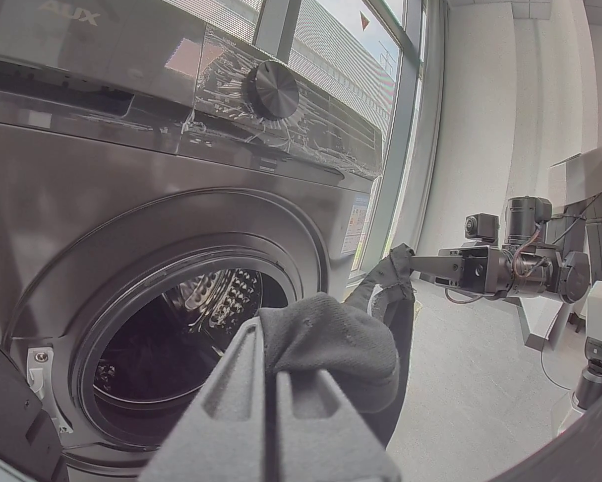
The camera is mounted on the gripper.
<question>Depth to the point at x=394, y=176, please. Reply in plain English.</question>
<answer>I'd estimate 79.6 inches.</answer>
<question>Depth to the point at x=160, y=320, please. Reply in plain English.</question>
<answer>I'd estimate 21.4 inches.</answer>
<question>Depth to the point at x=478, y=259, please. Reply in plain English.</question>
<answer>I'd estimate 10.2 inches.</answer>
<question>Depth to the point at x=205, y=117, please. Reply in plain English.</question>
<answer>I'd estimate 7.2 inches.</answer>
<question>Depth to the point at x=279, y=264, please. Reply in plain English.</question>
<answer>I'd estimate 13.6 inches.</answer>
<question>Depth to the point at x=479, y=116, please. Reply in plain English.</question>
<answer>I'd estimate 75.1 inches.</answer>
